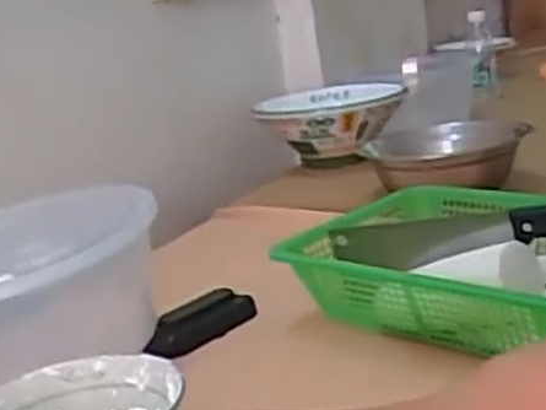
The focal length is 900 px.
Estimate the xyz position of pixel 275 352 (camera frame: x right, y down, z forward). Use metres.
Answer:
(0.002, 0.125, 0.760)

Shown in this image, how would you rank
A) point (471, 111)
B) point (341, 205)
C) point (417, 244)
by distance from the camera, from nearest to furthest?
point (417, 244), point (341, 205), point (471, 111)

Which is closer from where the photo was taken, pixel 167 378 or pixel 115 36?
pixel 167 378

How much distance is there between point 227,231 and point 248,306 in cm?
32.8

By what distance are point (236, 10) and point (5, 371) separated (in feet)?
2.514

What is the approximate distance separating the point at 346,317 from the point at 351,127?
1.756 feet

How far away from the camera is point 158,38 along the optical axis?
1.411 m

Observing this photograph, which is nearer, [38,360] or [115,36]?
[38,360]

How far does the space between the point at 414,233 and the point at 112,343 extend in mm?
272

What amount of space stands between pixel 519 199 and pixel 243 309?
0.281 metres

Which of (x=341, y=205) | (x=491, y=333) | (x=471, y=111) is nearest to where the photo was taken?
(x=491, y=333)

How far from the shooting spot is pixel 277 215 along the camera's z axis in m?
1.164

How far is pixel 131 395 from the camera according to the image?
62.0 cm

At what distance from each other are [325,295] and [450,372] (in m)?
0.129

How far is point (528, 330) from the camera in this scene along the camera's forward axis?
0.627 metres

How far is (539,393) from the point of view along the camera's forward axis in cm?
31.3

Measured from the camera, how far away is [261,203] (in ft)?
3.886

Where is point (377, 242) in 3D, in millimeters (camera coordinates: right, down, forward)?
(91, 33, 780)

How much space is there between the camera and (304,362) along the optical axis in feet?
2.440

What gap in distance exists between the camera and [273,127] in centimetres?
133.3

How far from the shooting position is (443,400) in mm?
316

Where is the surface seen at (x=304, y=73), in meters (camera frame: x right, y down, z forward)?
(0.058, -0.239, 1.627)

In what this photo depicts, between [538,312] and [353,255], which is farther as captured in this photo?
[353,255]
